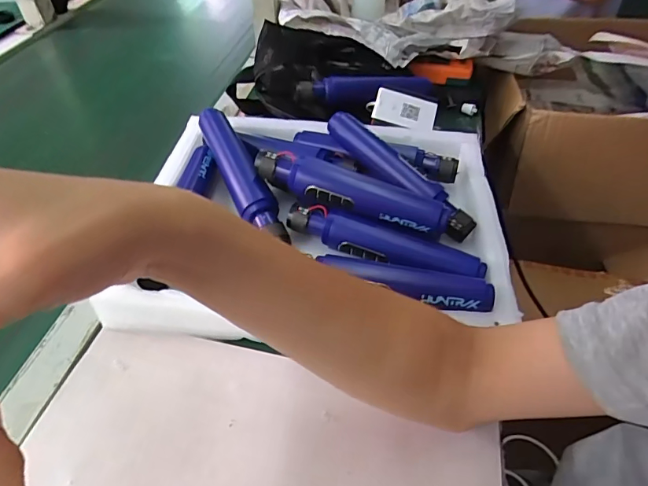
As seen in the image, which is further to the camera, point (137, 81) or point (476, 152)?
point (137, 81)

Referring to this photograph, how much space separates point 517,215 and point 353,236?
44.9 centimetres

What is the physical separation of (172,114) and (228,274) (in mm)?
834

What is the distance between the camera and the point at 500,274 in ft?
1.300

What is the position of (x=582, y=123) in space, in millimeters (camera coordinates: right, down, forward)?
(382, -176, 651)

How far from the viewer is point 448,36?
72.3 cm

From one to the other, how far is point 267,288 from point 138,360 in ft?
0.678

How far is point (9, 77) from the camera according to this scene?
939 millimetres

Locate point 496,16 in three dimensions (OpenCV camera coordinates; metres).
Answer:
(0.268, -0.350, 0.685)

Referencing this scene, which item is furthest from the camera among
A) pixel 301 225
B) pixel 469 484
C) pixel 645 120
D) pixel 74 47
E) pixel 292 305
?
pixel 74 47

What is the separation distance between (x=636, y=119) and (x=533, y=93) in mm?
383

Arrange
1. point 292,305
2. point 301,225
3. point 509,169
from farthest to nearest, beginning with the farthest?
point 509,169 → point 301,225 → point 292,305

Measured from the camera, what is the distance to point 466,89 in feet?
2.359

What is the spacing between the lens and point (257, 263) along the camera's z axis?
0.729 feet

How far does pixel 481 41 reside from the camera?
0.728 meters

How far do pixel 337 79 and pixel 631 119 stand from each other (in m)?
0.435

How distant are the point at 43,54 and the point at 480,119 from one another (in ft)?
2.794

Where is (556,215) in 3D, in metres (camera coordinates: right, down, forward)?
(0.391, -0.047, 0.742)

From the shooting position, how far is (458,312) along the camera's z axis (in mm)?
368

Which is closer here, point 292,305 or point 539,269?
point 292,305

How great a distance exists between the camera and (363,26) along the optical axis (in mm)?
646

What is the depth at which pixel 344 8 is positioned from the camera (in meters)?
0.841

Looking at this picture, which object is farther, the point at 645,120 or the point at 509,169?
the point at 509,169
